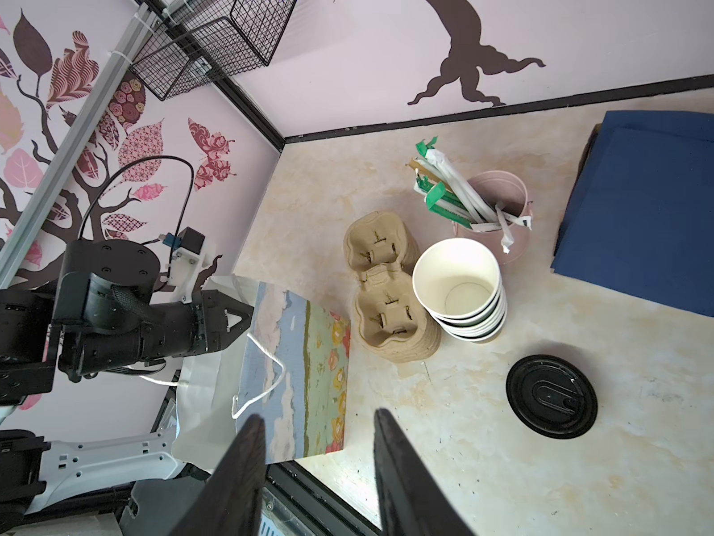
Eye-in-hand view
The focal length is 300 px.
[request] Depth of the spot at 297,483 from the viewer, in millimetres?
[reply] Approximately 547 mm.
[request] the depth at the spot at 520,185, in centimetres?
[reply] Depth: 43.8 cm.
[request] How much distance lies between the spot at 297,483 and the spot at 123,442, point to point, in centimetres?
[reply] Looks like 29.9 cm.
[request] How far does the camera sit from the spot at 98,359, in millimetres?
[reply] Estimated at 250 mm.
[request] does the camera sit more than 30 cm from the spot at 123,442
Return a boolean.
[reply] true
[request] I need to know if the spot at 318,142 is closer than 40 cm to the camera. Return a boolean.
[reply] false
